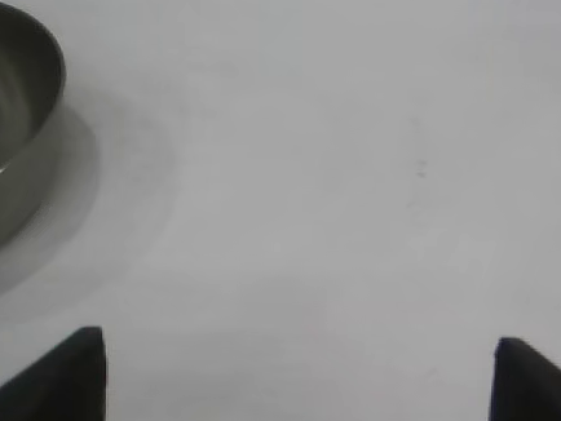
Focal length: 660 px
What distance separates the spot at (219, 391) from the spot at (251, 43) (centimeters)? -> about 31.7 cm
What distance separates the spot at (20, 270) from the spot at (140, 300) (centimeters)? -> about 7.9 cm
What distance separates the spot at (45, 302) from the spot at (409, 244) (centimeters)? -> about 22.3 cm
Estimate how far from the lens the spot at (409, 244) is. (in centimeters) -> about 41.8 cm
Of the spot at (140, 300) and the spot at (300, 18), which is a longer way from the camera? -> the spot at (300, 18)
So how far away from us is the spot at (45, 302) in this picture (centimeters)? -> about 39.9 cm
Along the viewing direction, how far away is the spot at (20, 270) (centimeters)? -> about 41.5 cm
How much distance separates the camera from the spot at (251, 43) (centimeters)? -> about 56.5 cm
